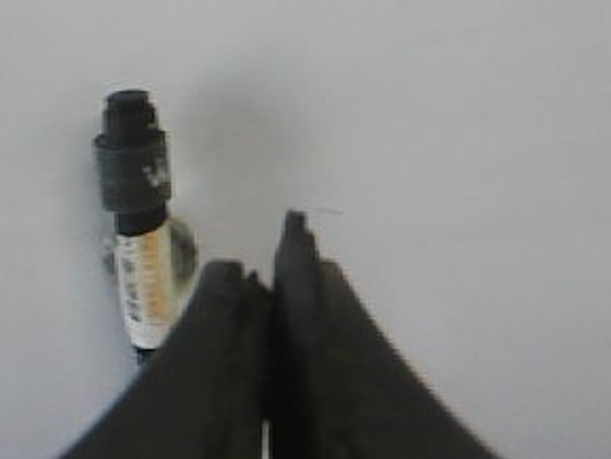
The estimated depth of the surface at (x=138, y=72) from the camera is 315 millimetres.
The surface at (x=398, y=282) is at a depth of 353 millimetres.
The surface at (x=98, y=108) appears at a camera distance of 320 millimetres.
